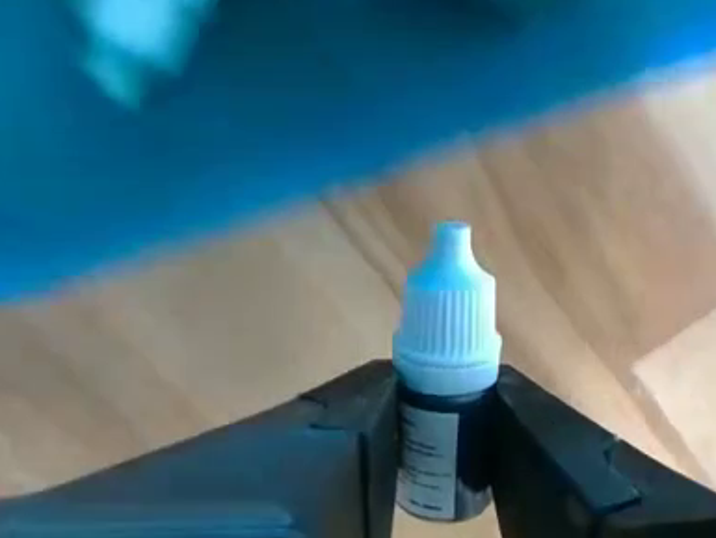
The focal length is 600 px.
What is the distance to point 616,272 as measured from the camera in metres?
0.135

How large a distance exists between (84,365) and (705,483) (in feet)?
0.534

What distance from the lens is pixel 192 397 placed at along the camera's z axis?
0.137 metres

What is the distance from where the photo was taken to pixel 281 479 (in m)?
0.064

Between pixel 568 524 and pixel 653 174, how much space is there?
0.093 meters

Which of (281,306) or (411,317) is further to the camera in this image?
(281,306)

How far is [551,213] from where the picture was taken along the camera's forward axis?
0.425ft

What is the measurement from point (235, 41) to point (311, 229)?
0.126 ft

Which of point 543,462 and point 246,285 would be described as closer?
point 543,462

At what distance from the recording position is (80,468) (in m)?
0.140

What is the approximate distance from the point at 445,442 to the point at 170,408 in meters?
0.073

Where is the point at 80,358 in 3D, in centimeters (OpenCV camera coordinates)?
(-5.9, 1.9, 13.1)

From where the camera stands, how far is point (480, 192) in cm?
12.7

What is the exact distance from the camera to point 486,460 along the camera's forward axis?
0.306 feet

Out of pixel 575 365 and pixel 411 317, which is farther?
pixel 575 365

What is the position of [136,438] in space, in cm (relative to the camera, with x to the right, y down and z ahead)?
(-5.0, 3.9, 13.9)

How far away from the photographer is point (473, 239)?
129mm
